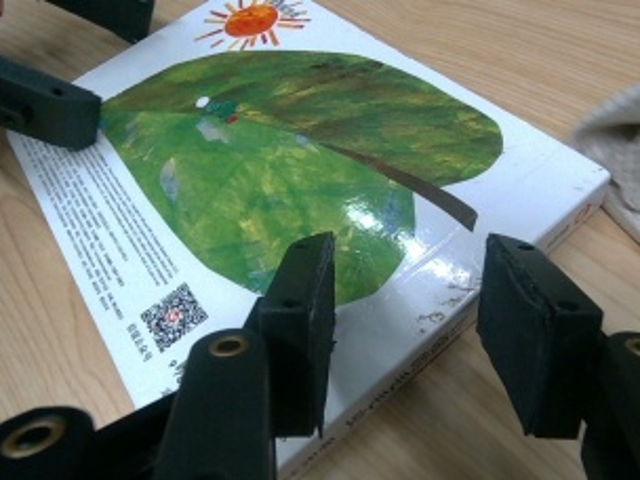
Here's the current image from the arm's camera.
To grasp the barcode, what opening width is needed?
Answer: ~1.3 centimeters
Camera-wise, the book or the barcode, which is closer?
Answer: the barcode
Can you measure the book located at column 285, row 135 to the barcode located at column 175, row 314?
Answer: ~6.4 centimeters
